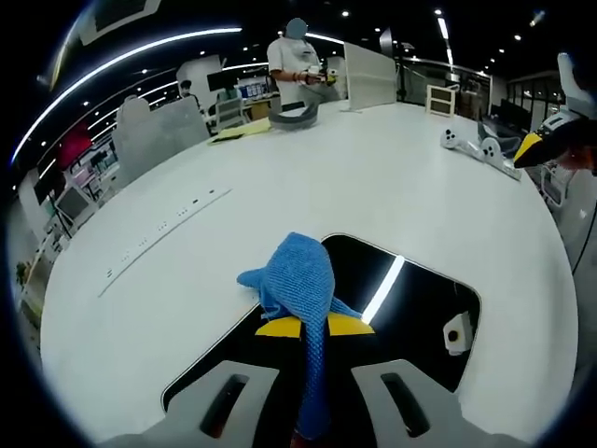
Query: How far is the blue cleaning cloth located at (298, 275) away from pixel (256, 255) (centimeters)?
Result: 8.4 cm.
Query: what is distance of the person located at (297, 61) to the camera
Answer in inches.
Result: 39.5 in.
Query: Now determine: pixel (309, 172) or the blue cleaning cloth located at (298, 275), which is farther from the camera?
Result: Pixel (309, 172).
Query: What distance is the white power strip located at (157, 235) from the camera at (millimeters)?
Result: 234 mm.
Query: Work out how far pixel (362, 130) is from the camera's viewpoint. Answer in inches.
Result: 19.9 in.
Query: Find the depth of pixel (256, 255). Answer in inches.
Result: 7.4 in.
